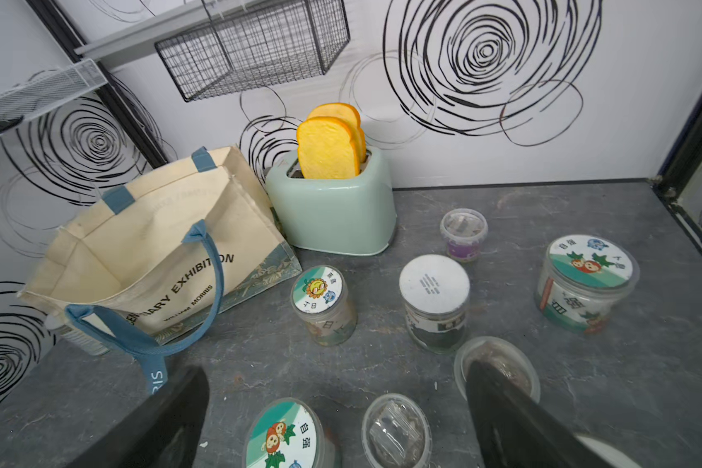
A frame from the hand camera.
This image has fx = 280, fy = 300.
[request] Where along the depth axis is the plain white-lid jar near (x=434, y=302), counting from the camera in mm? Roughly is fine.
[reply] 329 mm.
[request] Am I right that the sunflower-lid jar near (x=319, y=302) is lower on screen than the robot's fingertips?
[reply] No.
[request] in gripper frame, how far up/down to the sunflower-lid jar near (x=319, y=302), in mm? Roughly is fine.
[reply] Down 180 mm.
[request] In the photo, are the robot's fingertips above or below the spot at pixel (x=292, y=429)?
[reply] Above.
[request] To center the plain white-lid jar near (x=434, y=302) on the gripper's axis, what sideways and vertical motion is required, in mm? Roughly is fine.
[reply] Right 113 mm and down 141 mm.
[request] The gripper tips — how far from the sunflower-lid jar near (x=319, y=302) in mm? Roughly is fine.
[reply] 297 mm.
